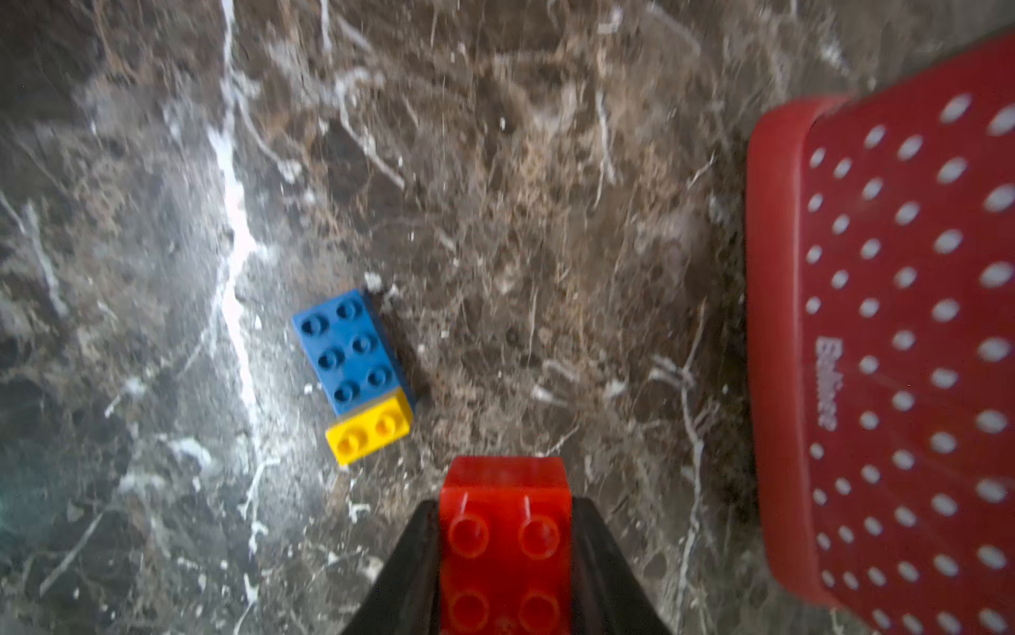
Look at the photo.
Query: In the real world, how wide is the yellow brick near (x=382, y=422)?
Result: about 0.7 in
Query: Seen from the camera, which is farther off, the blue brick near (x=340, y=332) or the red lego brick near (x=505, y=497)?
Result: the blue brick
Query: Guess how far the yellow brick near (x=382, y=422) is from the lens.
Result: about 6.0 in
